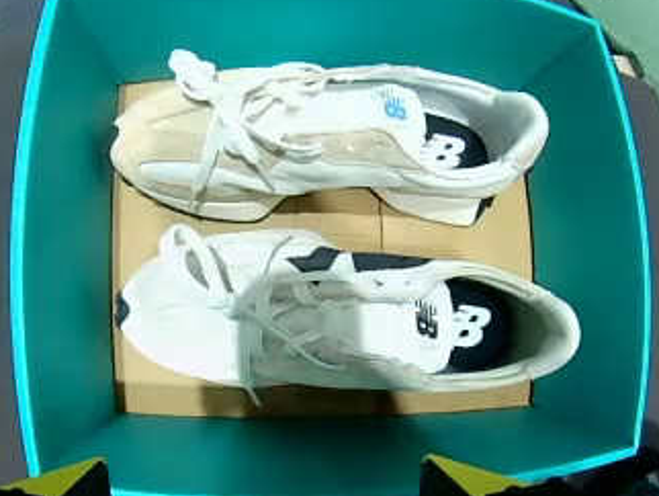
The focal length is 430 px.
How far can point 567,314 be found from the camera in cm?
22.4

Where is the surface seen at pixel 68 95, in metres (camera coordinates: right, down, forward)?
(-0.155, -0.101, 0.222)

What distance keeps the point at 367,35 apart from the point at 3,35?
0.36 meters

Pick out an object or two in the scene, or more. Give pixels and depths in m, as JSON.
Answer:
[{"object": "white sneaker", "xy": [350, 314], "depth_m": 0.235}, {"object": "beige sneaker", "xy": [328, 146], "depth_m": 0.233}, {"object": "open teal shoebox", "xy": [68, 246], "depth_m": 0.226}]

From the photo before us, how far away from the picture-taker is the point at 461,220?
338 millimetres

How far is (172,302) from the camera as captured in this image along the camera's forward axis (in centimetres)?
24.5

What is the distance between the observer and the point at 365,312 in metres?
0.24

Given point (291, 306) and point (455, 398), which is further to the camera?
point (455, 398)

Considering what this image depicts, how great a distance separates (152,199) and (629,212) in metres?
0.34

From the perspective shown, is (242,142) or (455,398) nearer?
(242,142)

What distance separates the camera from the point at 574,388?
28.9 centimetres

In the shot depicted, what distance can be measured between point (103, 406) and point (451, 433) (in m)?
0.25

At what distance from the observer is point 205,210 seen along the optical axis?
299mm

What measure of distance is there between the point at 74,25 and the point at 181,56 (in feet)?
0.25

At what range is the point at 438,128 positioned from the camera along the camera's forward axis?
31.1 cm

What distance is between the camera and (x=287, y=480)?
0.652 feet

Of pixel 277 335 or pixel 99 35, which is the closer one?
pixel 277 335

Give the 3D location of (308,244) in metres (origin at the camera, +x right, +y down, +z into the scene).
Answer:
(-0.014, -0.002, 0.282)
